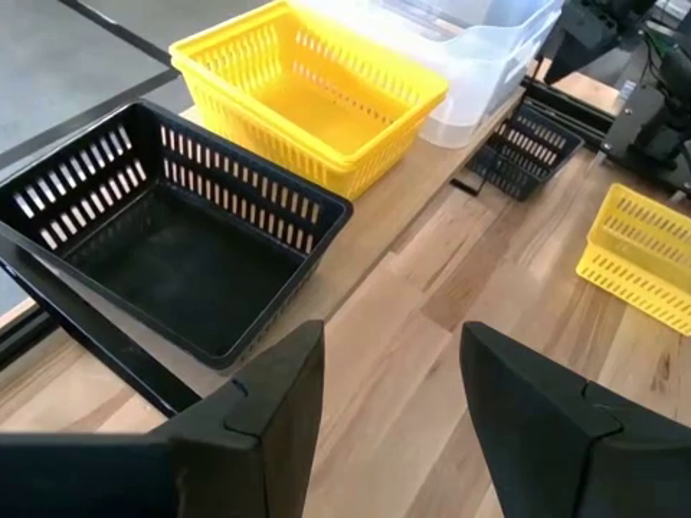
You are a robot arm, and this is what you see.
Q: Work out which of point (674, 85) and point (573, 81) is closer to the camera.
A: point (674, 85)
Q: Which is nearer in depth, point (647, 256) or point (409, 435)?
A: point (409, 435)
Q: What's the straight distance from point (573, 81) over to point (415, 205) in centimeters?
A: 56.7
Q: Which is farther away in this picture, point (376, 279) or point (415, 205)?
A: point (376, 279)
